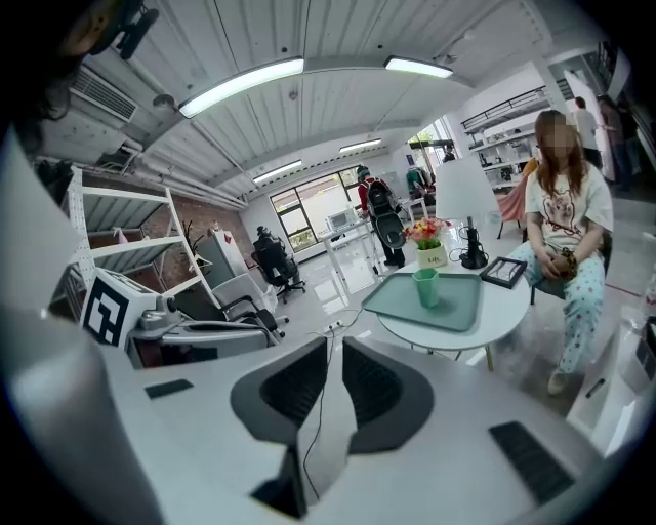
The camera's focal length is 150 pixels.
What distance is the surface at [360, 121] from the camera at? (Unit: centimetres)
274.7 cm
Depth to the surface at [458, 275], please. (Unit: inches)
16.6 in
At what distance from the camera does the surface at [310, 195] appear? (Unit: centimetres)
440.4 cm
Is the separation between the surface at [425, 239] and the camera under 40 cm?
no
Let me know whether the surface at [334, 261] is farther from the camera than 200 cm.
yes
